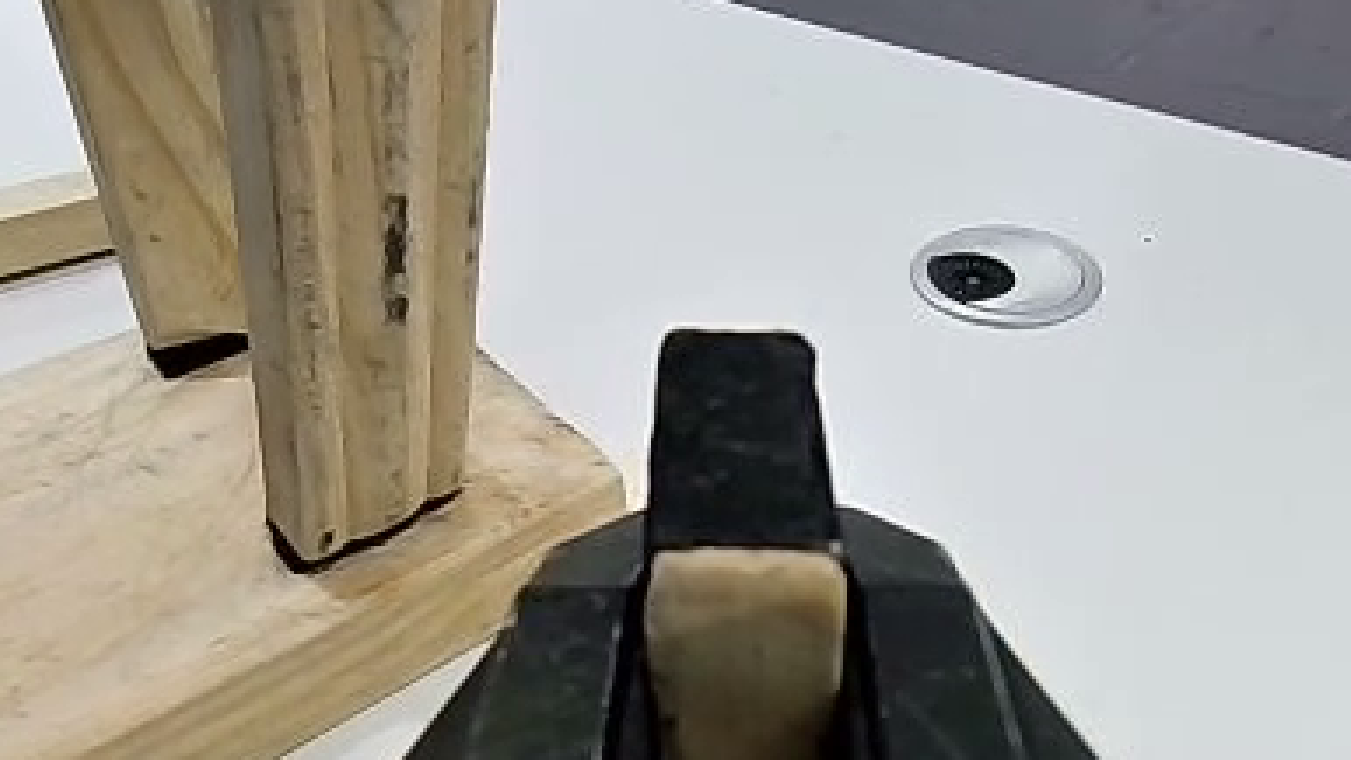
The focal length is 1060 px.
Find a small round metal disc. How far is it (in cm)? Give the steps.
Pixel: (999, 271)
Endpoints: (911, 276), (1100, 276)
Size in pixels = 1100 - 911 = 189 px
Real size ≈ 5.0 cm
Distance from the camera = focal length · real size / size in pixels = 1060 · 5.0 / 189 = 28.0 cm
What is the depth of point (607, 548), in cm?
8.3
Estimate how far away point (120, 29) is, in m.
0.23
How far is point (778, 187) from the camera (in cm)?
33.0
